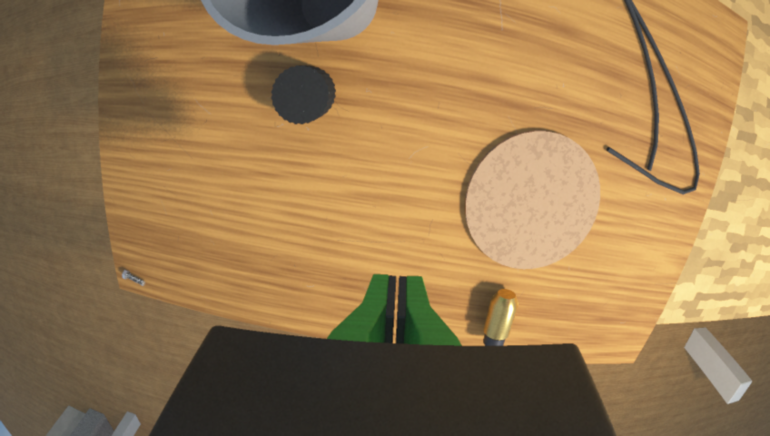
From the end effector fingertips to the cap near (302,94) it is 13cm.
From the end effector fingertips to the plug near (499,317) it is 16cm.
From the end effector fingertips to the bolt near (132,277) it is 28cm.
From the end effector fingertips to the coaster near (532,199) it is 15cm.
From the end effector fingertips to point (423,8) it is 17cm.
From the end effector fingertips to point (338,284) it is 15cm.
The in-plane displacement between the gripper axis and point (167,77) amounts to 16cm to the left and 8cm up.
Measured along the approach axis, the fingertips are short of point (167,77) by 13cm.
